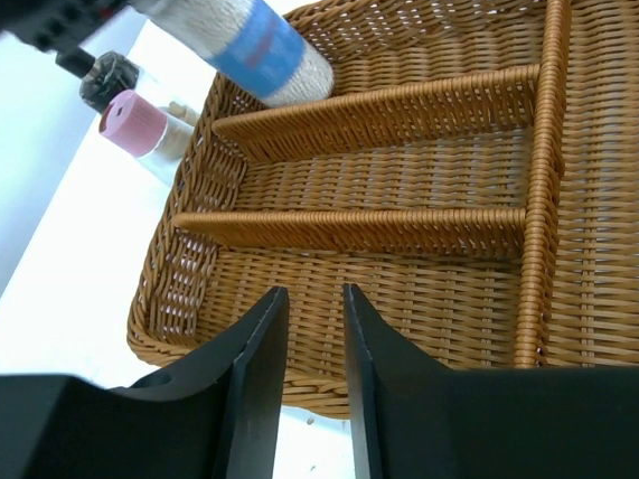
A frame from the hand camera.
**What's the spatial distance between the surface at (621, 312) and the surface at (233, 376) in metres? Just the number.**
0.207

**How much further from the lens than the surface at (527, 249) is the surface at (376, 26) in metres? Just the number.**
0.153

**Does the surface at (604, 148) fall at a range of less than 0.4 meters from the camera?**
Yes.

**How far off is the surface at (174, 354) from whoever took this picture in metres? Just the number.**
0.284

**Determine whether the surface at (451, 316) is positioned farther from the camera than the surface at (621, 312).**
Yes.

